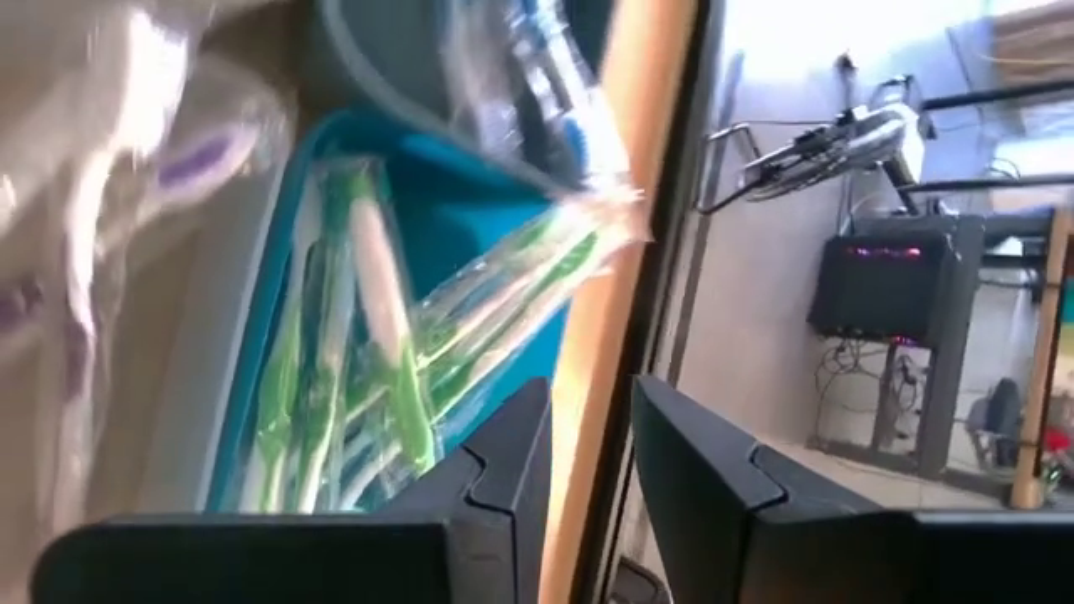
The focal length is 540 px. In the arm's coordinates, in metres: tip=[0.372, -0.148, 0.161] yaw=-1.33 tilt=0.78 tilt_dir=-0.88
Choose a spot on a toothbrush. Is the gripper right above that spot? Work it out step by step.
Toothbrush: pixel (136, 74)
Going straight down, the gripper lands at: (361, 339)
Gap right in the picture ~ -0.067 m
Gap up in the picture ~ 0.071 m
Picture right, in the arm's axes = (cos(yaw), sin(yaw)) = (cos(-1.33), sin(-1.33)) = (0.238, -0.971)
Picture up, in the arm's axes = (-sin(yaw), cos(yaw)) = (0.971, 0.238)
Move = gap right * picture right + gap up * picture up = -0.067 * (0.238, -0.971) + 0.071 * (0.971, 0.238) = (0.053, 0.082) m
Goal = tip + move = (0.372, -0.148) + (0.053, 0.082) = (0.425, -0.066) m
Length of the move = sqrt(0.053**2 + 0.082**2) = 0.098 m
Lined up (within 0.02 m)? 0.098 >= 0.02, so no
